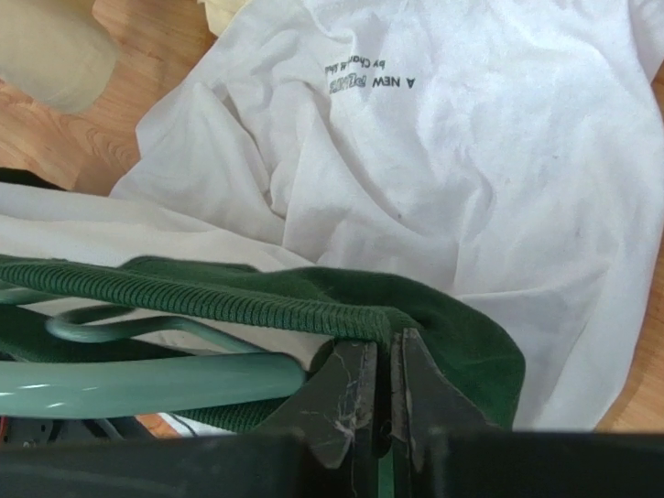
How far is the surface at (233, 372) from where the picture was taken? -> Around 14.7 cm.
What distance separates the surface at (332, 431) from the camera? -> The depth is 8.0 cm.
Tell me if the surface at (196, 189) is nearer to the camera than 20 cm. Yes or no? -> No
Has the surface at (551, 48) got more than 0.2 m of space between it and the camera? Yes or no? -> Yes
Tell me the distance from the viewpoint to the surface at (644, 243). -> It's about 25.1 cm away.
